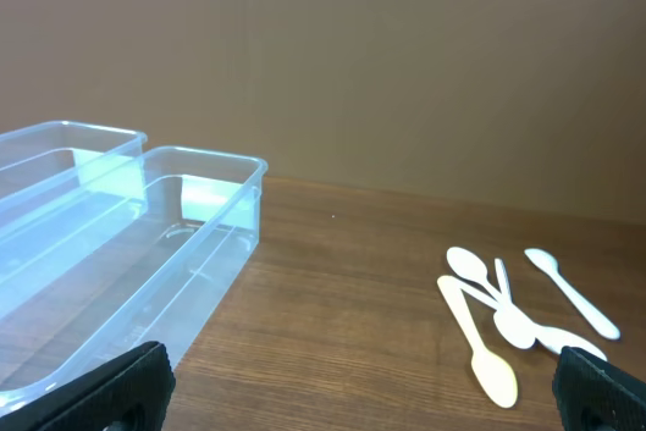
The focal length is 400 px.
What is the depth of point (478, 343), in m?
0.359
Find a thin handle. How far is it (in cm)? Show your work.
Location: (601, 322)
Edge pixels: (551, 273), (616, 339)
Size in pixels = √((616 - 551)² + (339 - 273)²) = 93 px
Actual size ≈ 9.9 cm
Distance = focal length × actual size / size in pixels = 400 × 9.9 / 93 = 42.6 cm
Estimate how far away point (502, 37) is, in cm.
51.2
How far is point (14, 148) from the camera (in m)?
0.434
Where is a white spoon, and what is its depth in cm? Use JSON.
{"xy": [541, 258], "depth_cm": 49.3}
